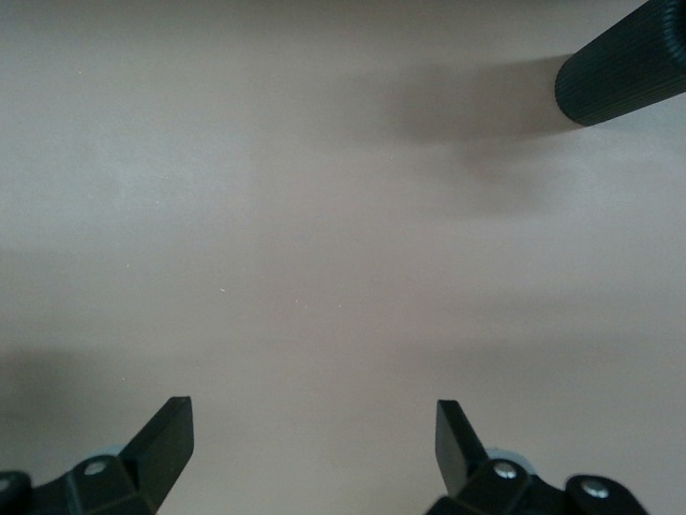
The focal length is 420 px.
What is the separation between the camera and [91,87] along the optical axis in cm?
53.2

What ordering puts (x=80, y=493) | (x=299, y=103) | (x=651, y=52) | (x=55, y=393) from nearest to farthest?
(x=80, y=493)
(x=651, y=52)
(x=299, y=103)
(x=55, y=393)

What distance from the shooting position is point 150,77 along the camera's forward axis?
532 millimetres

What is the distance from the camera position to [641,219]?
56.0 cm

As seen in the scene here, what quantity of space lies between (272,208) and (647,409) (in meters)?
0.601

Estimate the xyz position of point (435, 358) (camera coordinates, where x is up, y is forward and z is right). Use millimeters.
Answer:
(-139, 577, 125)

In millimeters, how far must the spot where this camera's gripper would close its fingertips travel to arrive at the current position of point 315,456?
482

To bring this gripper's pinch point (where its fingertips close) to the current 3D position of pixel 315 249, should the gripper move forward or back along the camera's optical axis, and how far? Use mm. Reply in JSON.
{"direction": "forward", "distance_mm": 395}

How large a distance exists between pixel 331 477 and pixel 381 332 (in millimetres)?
227

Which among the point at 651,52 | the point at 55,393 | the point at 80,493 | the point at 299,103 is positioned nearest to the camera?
the point at 80,493

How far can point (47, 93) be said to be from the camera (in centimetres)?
53.2

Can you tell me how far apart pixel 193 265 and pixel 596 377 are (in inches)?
22.96

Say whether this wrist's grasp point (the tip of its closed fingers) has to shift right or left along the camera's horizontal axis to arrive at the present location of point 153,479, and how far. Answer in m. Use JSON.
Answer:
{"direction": "left", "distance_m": 0.045}

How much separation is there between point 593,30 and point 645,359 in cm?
45.4

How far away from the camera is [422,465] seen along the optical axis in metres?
0.594

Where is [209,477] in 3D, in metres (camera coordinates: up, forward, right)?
(-0.315, 0.593, -0.196)

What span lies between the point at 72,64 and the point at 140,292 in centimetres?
30.6

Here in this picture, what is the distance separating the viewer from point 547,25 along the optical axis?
1.746 feet

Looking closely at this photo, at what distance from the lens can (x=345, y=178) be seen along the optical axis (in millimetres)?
549

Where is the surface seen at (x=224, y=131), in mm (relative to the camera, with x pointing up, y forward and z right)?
(167, 541, -158)

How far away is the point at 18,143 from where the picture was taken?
1.766 feet

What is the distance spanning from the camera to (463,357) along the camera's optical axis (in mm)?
577

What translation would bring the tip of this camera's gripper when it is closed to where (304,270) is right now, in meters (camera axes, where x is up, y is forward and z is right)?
(0.044, 0.397, -0.044)

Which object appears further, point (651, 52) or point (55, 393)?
point (55, 393)

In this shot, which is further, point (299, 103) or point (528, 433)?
point (528, 433)

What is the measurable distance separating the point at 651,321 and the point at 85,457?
0.824 meters

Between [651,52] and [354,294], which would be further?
[354,294]
